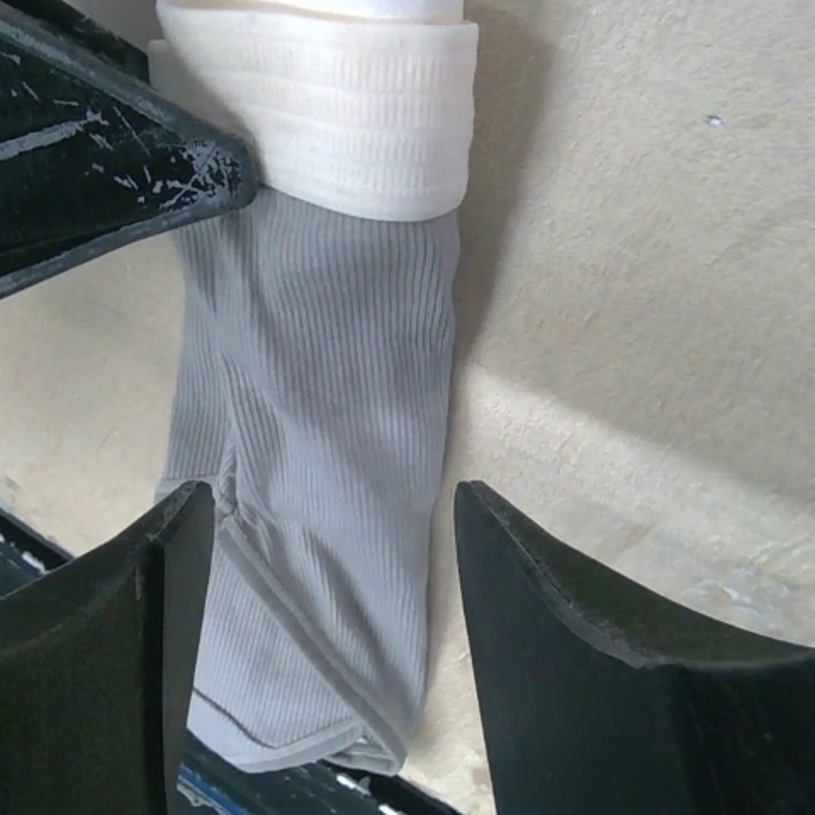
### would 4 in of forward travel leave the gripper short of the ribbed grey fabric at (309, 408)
Nope

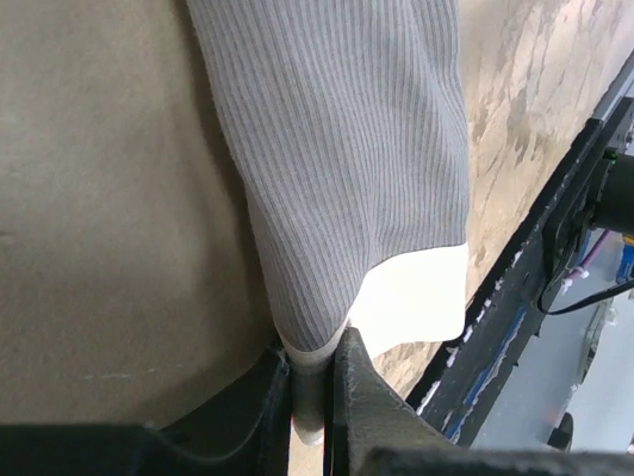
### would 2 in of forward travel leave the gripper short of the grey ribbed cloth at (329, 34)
Nope

